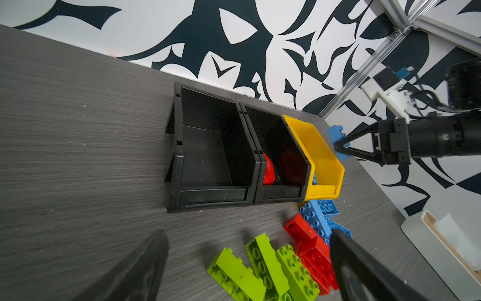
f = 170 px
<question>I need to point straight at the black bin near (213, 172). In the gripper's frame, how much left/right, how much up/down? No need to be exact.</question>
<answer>Left by 0.06 m, down by 0.09 m</answer>
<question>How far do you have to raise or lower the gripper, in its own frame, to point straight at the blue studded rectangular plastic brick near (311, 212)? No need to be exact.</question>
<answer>Down by 0.16 m</answer>
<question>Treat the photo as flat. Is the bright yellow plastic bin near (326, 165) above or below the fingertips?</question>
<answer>Above</answer>
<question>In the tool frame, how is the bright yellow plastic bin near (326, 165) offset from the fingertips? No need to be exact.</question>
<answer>Right by 0.20 m, down by 0.14 m, forward by 0.28 m</answer>
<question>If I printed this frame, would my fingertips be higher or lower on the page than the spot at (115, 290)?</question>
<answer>Higher</answer>
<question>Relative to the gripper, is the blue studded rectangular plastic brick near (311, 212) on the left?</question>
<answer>No</answer>
